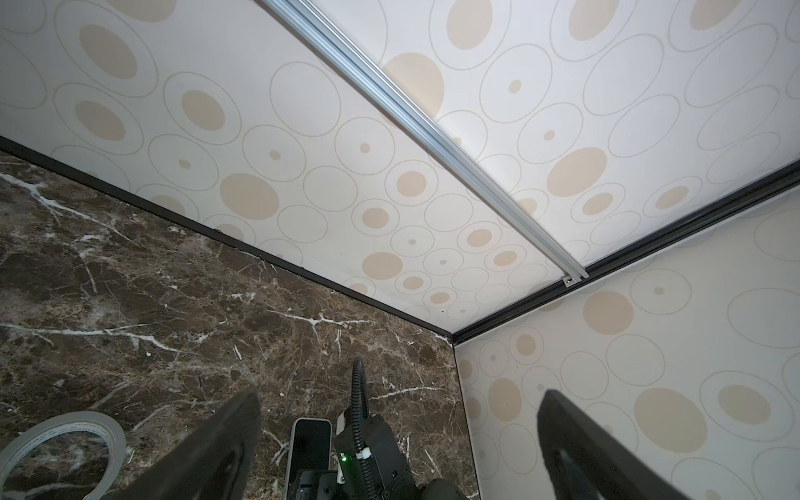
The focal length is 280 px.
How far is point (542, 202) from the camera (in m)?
0.587
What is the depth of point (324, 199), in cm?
56.2
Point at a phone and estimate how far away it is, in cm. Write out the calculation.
Location: (309, 441)
Endpoints: (287, 457), (329, 462)
Size in pixels = √((329 - 287)² + (462 - 457)²) = 42 px
Physical size ≈ 7.3 cm
Depth = focal length · physical size / size in pixels = 280 · 7.3 / 42 = 48.7 cm
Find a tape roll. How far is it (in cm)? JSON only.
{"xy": [93, 422], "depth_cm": 31.1}
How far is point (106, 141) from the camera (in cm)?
44.7
